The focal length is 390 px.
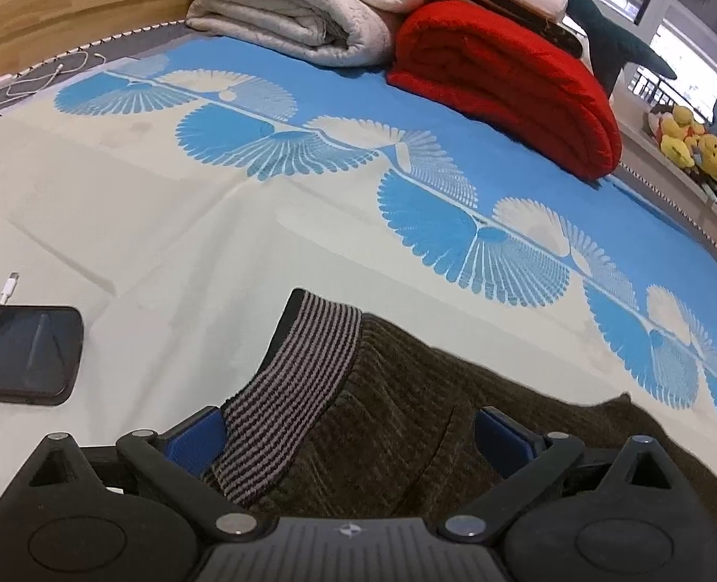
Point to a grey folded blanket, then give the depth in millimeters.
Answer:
[311,13], 707 millimeters

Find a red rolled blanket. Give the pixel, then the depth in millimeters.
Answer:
(511,81), 689 millimeters

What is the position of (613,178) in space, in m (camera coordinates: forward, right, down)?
(0.888, 0.708, -0.326)

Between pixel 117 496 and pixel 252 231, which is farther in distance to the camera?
pixel 252 231

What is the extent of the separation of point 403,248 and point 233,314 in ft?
0.614

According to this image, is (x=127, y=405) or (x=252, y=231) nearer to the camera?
(x=127, y=405)

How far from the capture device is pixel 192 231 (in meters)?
0.321

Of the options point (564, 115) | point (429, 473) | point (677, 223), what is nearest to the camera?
point (429, 473)

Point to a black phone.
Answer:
[8,354]

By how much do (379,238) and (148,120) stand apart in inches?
13.99

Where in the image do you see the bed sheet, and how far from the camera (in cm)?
(180,239), 31.1 cm

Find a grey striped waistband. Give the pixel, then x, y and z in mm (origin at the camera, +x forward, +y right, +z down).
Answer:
(290, 385), at (181, -33, 45)

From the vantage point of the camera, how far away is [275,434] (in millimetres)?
162

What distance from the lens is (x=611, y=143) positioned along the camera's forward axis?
700mm

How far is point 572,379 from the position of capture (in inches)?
13.27

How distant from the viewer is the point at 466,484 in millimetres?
208

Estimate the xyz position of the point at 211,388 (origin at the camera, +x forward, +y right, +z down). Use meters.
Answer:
(0.232, -0.094, 0.061)

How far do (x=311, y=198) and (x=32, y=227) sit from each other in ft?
0.955

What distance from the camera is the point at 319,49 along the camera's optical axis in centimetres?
74.2

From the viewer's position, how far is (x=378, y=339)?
23.0 cm

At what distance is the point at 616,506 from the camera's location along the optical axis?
0.176 feet

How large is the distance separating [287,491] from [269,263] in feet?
0.683
